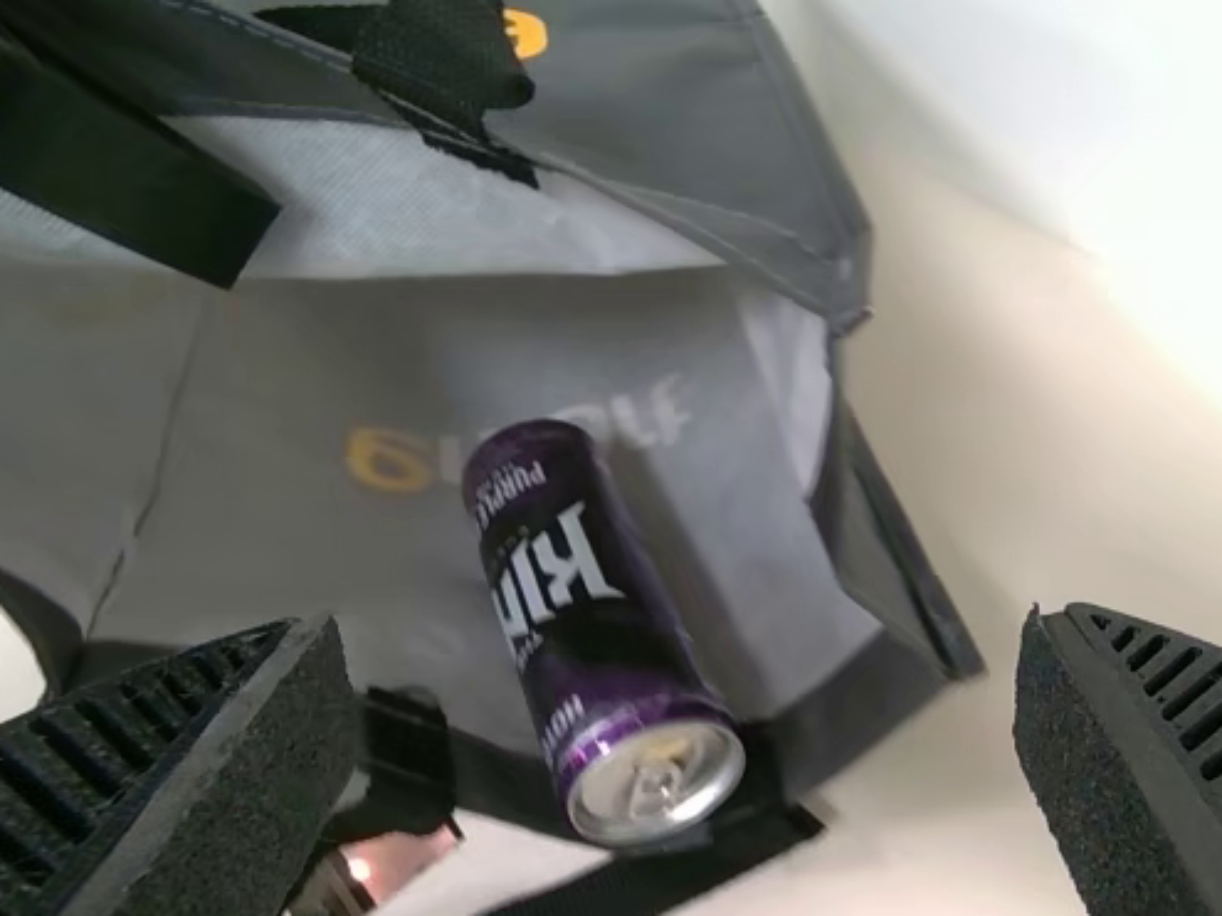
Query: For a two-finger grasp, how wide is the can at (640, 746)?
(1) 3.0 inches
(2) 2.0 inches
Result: (2) 2.0 inches
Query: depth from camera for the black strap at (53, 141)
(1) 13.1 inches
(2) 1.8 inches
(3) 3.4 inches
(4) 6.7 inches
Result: (4) 6.7 inches
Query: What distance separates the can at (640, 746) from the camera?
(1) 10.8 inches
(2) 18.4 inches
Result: (1) 10.8 inches
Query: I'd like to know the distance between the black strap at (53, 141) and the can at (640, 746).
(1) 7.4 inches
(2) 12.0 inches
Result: (1) 7.4 inches
